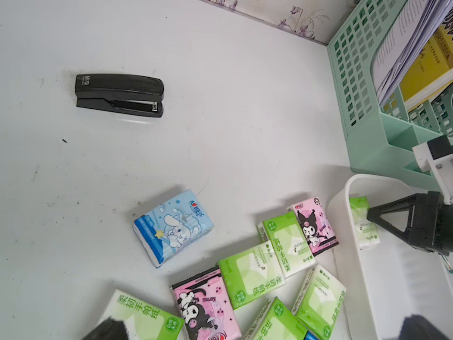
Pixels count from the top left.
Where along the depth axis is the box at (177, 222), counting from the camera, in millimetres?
335
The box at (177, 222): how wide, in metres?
0.075
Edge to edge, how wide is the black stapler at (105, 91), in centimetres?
4.6
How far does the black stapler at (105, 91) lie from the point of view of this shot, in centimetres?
35.7
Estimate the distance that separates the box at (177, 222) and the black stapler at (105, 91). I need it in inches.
7.0
